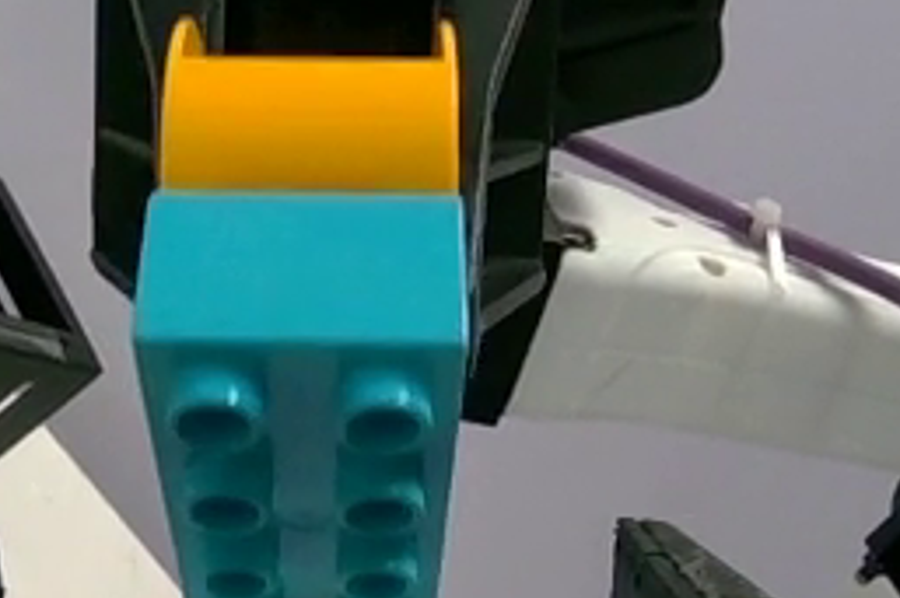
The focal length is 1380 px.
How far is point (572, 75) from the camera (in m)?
0.33
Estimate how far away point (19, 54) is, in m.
0.80
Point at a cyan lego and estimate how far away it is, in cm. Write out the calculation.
Location: (299, 323)
Edge pixels: (152, 426), (457, 426)
Apparent size = 457 - 152 = 305 px
Actual size ≈ 3.1 cm
Distance = focal length * actual size / apparent size = 1380 * 3.1 / 305 = 14.0 cm
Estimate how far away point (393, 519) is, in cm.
15.1
